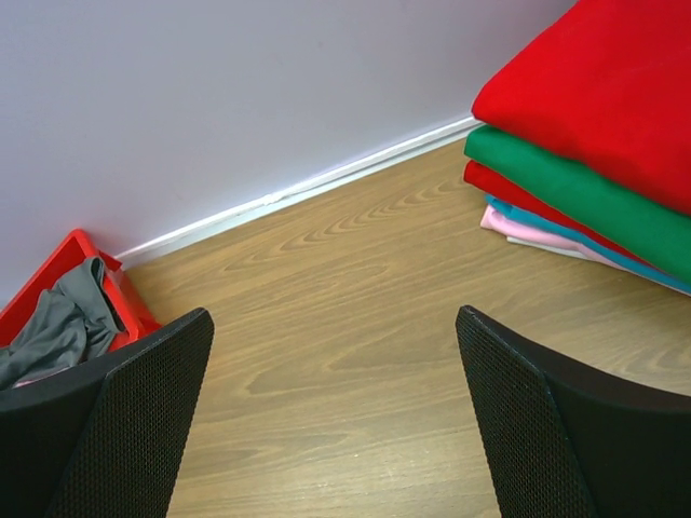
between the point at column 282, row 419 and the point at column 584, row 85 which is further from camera The point at column 282, row 419.
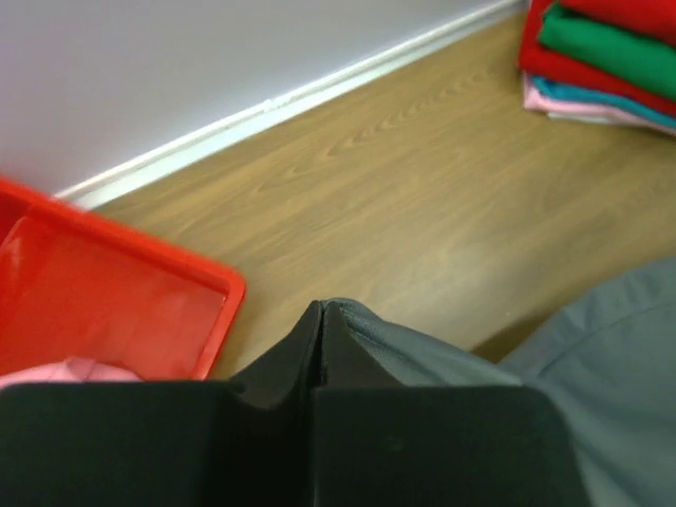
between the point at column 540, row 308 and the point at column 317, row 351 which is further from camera The point at column 540, row 308.
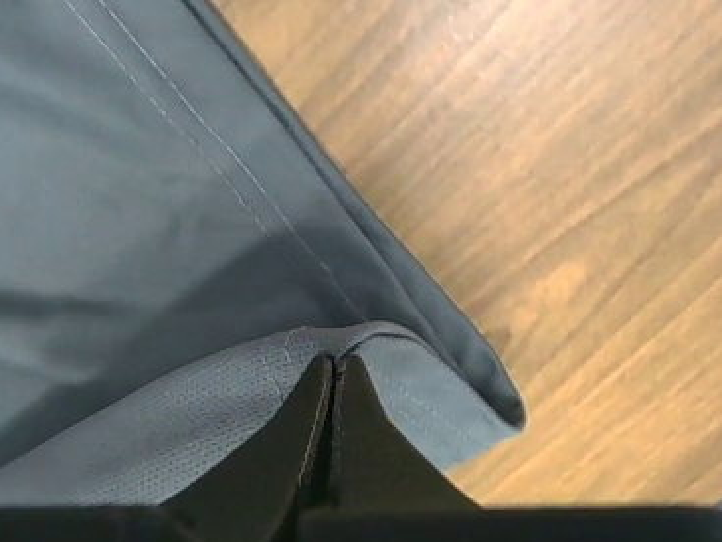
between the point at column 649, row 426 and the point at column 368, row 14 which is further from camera The point at column 649, row 426.
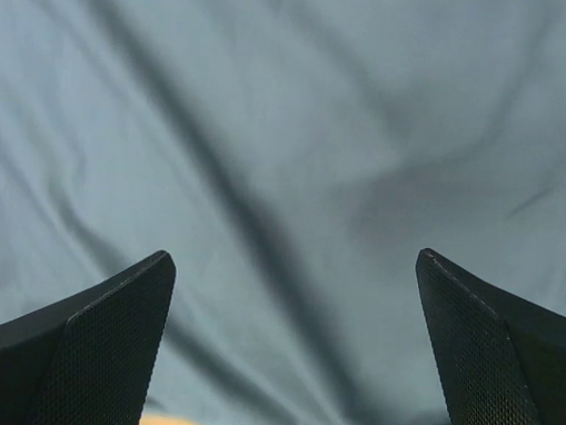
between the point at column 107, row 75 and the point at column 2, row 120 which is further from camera The point at column 2, row 120.
